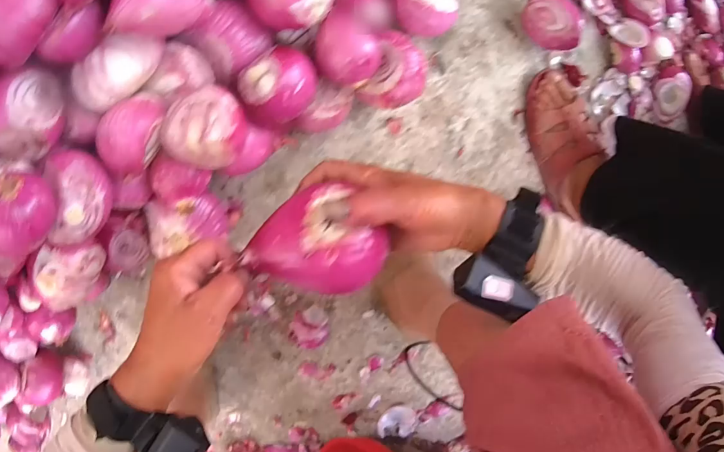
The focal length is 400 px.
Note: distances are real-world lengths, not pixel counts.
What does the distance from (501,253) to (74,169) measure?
1.166ft

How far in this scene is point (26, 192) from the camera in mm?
234

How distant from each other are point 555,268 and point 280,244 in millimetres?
208

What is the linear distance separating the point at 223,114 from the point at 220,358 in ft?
1.187

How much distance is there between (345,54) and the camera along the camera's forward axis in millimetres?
345

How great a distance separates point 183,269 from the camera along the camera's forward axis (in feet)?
0.826

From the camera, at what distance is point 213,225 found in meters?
0.410

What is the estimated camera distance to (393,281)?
1.520ft

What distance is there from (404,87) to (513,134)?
0.200m

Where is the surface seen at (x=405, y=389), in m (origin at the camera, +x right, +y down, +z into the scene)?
(0.071, 0.256, 0.585)

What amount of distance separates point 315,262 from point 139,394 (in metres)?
0.155

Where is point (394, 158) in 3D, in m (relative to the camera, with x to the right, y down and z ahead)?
(0.041, -0.084, 0.487)

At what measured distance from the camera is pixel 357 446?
0.334 metres

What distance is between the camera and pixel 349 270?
268 mm

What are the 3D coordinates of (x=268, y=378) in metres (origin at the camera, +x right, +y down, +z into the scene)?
(-0.134, 0.223, 0.534)

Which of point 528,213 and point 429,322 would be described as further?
point 429,322

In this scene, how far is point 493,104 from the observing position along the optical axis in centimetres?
49.9

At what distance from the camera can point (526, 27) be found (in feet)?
1.486

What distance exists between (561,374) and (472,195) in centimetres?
14.5
